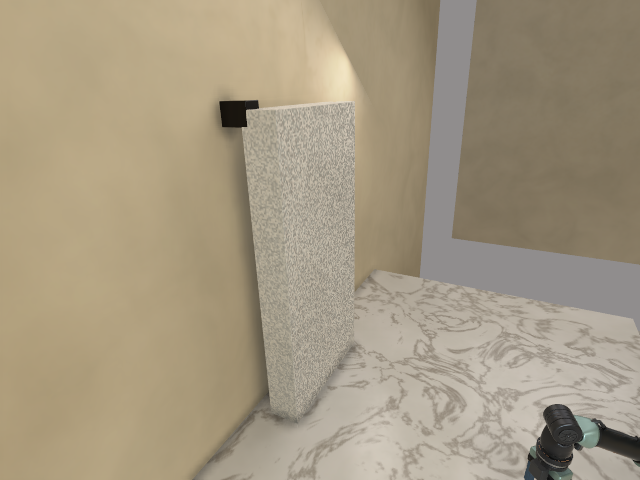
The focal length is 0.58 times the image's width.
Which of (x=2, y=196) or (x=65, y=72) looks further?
(x=65, y=72)

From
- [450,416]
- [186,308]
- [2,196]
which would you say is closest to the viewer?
[2,196]

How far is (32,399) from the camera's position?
0.627 metres

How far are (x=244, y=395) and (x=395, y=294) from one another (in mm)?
962

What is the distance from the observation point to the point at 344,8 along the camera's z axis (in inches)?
54.39

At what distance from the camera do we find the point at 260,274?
1.030 meters

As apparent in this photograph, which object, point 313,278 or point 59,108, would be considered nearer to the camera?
point 59,108

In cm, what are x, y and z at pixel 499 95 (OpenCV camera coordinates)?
(196.3, -158.0, 413.9)

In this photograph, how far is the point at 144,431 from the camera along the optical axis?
2.779 feet

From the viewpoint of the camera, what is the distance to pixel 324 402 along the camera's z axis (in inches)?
49.35

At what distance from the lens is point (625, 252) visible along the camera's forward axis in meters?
4.090

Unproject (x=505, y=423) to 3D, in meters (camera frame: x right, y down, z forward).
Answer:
(0.566, 0.560, 1.154)

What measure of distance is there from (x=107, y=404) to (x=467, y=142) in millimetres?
4528

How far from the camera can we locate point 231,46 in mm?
908

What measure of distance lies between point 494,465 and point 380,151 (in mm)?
1424

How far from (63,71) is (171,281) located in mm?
446

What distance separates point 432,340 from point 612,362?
0.635 meters

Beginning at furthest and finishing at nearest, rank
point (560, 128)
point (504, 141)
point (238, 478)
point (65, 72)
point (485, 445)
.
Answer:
point (504, 141) → point (560, 128) → point (485, 445) → point (238, 478) → point (65, 72)

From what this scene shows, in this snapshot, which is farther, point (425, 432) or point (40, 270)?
point (425, 432)

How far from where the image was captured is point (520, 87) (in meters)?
4.025

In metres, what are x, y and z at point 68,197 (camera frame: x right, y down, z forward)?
(-0.418, -0.071, 0.630)

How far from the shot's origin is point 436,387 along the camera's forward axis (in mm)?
1300

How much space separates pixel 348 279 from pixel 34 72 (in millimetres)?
1050
